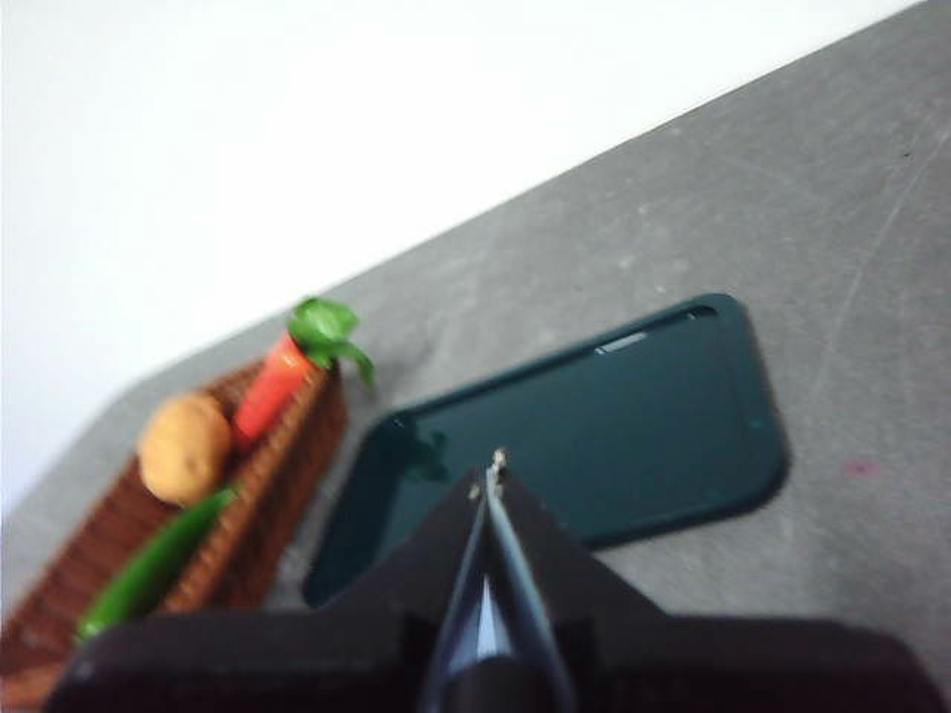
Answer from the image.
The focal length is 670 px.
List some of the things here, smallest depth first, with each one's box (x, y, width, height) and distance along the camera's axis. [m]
1. dark green tray: [305, 294, 481, 312]; 0.339 m
2. brown basket: [0, 364, 346, 345]; 0.368 m
3. red carrot: [232, 333, 83, 119]; 0.495 m
4. yellow potato: [138, 394, 94, 111]; 0.496 m

